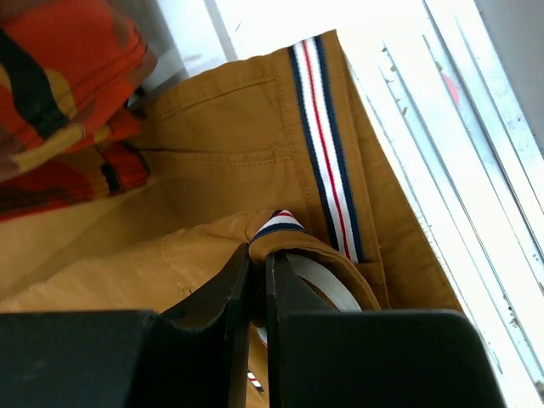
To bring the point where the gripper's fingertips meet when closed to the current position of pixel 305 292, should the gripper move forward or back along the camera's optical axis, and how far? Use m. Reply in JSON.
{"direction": "back", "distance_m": 0.061}

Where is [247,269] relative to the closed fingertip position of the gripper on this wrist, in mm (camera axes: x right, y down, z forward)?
(-3, 1, -38)

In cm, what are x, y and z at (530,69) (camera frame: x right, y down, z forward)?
(14.9, -8.0, 19.3)

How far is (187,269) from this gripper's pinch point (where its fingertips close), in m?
0.065

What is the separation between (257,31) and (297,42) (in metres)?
0.031

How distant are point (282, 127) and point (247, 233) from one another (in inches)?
2.96

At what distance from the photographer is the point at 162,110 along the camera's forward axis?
22.5 centimetres

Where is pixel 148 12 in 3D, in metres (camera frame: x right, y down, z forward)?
(-0.089, -0.139, 0.237)

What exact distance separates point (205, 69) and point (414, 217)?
0.176 m

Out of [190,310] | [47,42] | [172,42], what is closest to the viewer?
[190,310]

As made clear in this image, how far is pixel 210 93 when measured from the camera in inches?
8.53

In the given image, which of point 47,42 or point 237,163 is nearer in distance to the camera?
point 47,42

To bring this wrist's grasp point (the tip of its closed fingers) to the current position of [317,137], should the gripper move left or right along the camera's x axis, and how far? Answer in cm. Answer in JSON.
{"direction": "right", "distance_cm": 3.2}

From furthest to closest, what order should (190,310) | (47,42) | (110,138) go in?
(110,138), (47,42), (190,310)

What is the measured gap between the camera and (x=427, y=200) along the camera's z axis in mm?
226

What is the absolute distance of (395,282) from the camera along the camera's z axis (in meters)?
0.219

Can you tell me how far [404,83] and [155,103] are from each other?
0.538 ft

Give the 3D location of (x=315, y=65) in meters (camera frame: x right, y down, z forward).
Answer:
(0.026, -0.087, 0.206)

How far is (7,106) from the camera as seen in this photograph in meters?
0.146

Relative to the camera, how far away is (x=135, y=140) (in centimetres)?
23.4

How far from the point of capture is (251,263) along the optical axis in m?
0.114

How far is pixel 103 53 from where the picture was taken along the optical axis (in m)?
0.177

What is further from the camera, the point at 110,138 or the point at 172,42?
the point at 172,42

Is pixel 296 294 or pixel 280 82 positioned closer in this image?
pixel 296 294

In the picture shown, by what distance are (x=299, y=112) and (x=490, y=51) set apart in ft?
0.384

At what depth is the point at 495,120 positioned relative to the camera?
0.670 ft

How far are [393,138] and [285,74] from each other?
0.270 ft
